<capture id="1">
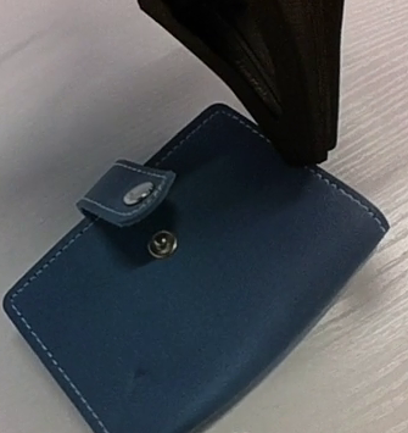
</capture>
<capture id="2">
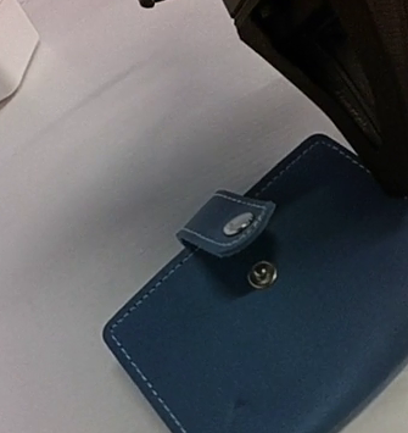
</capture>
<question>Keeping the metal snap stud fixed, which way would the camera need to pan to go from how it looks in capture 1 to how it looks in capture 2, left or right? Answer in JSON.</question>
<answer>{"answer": "left"}</answer>
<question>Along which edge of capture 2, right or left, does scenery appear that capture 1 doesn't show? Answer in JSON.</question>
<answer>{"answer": "left"}</answer>
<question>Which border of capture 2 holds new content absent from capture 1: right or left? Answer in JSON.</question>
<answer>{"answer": "left"}</answer>
